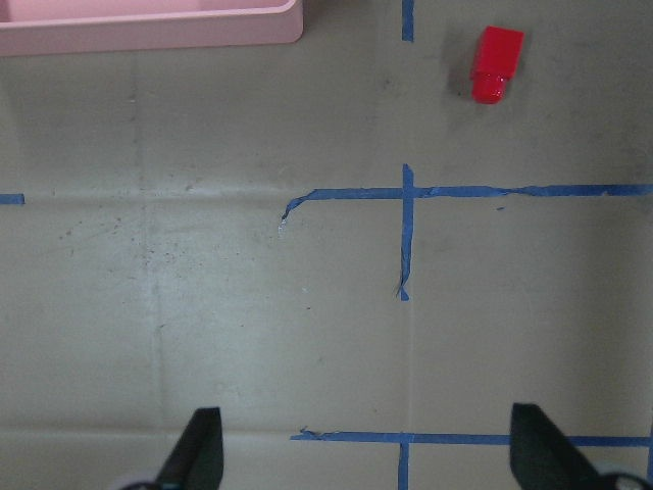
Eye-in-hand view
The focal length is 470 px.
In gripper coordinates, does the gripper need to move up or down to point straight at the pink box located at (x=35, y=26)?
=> Shift up.
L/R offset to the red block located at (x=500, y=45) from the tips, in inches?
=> About 5.0 inches to the right, I think.
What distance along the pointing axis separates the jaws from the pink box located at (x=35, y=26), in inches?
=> Around 8.4 inches to go.
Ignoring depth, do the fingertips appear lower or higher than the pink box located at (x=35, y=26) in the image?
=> In the image, the fingertips appear lower than the pink box located at (x=35, y=26).
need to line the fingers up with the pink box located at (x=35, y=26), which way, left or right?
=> Left.
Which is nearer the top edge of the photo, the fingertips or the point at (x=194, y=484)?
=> The fingertips are nearer the top of the photo than the point at (x=194, y=484).
